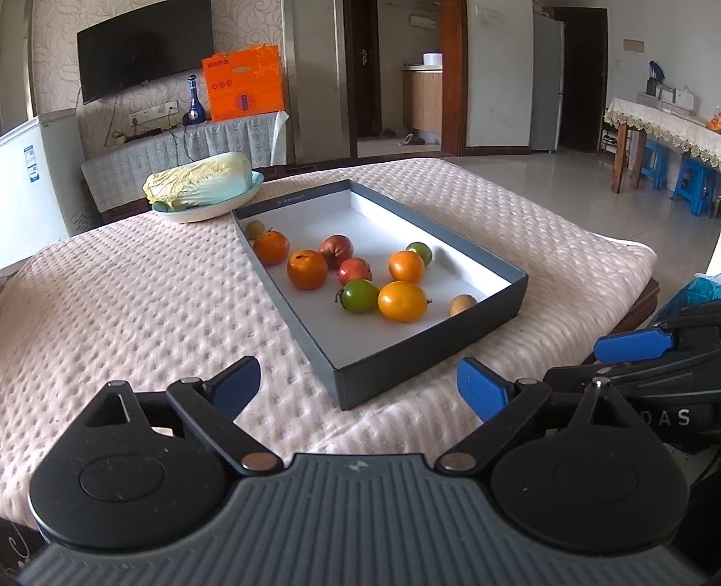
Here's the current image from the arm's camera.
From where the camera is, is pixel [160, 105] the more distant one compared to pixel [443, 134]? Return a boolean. false
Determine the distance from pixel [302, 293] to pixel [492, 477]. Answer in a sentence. I get 0.27 meters.
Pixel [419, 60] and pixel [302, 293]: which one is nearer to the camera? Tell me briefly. Going with pixel [302, 293].
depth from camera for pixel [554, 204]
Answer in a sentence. I'd say 1.85 meters.
